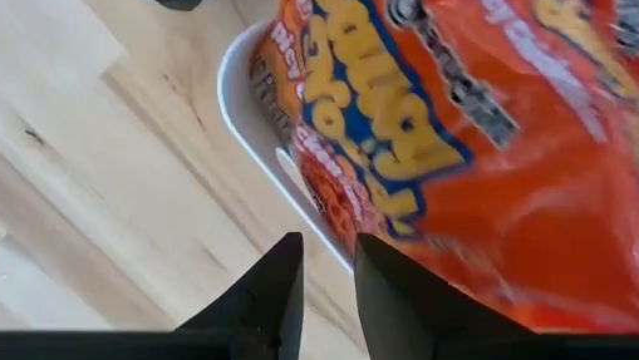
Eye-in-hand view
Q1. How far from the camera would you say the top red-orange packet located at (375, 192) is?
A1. 108 mm.

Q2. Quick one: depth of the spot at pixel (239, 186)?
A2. 234 mm.

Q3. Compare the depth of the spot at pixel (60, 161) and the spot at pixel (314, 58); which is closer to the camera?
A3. The spot at pixel (314, 58).

